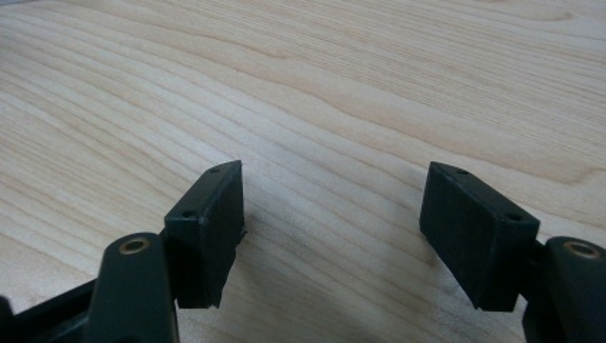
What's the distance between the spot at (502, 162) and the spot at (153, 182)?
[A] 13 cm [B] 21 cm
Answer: [A] 13 cm
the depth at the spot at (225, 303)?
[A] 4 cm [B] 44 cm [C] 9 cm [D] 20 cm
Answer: [C] 9 cm
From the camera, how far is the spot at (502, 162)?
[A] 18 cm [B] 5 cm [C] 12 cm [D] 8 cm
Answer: [C] 12 cm
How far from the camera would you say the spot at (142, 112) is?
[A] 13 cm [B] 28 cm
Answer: [A] 13 cm
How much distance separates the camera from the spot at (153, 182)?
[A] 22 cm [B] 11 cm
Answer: [B] 11 cm
